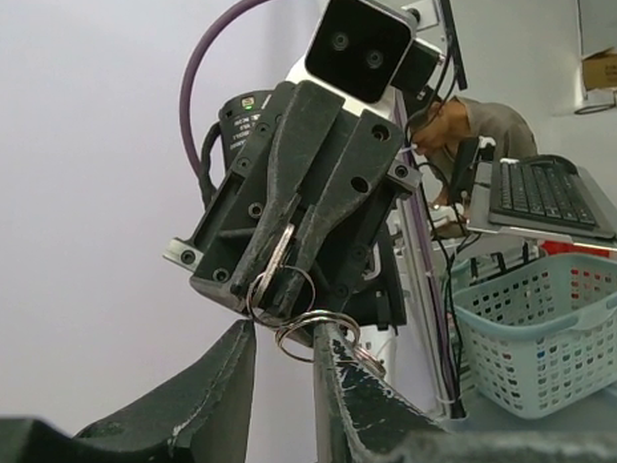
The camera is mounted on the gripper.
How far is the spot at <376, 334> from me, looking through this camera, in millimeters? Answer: The spot at <376, 334> sits 572 mm from the camera.
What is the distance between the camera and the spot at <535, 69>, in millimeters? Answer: Measured from the camera, the spot at <535, 69> is 2625 mm away.
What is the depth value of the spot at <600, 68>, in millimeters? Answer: The distance from the camera to the spot at <600, 68> is 2612 mm.
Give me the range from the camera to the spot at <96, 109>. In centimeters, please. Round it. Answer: Measured from the camera, the spot at <96, 109> is 65 cm away.
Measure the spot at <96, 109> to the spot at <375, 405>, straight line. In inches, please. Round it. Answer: In the real scene, the spot at <96, 109> and the spot at <375, 405> are separated by 26 in, point to point.
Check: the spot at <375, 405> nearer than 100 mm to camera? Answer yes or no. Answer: Yes.
